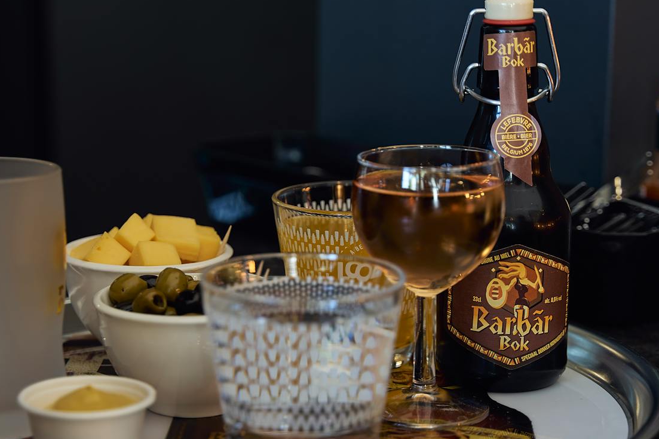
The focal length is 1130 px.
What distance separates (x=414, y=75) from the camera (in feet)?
6.17

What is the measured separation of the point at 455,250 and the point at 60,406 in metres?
0.29

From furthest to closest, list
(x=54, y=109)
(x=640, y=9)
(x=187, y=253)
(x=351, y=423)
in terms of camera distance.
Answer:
(x=54, y=109), (x=640, y=9), (x=187, y=253), (x=351, y=423)

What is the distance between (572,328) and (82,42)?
87.8 inches

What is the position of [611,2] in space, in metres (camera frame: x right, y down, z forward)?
(0.38, -0.29, 1.55)

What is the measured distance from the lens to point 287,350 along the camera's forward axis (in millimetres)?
671

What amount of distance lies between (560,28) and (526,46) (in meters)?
0.73

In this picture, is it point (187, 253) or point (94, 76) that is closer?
point (187, 253)

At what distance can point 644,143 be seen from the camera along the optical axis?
1.63 m

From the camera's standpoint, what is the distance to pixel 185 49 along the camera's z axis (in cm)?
325

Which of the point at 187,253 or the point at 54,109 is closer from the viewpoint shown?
the point at 187,253

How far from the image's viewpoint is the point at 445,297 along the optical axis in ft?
3.02

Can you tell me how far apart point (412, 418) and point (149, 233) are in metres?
0.28

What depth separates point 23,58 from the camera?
2.98 metres

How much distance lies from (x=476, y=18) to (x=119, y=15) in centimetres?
164

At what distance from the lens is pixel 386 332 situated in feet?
2.24

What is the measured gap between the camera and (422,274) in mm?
818

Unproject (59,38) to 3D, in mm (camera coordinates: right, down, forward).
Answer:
(-712, -477, 2983)

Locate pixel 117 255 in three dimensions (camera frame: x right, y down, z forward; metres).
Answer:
(-0.18, 0.03, 0.95)

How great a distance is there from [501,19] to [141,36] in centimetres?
236

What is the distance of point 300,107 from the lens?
357cm

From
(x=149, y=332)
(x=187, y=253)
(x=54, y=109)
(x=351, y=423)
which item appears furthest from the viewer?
(x=54, y=109)

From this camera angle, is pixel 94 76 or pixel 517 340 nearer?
pixel 517 340
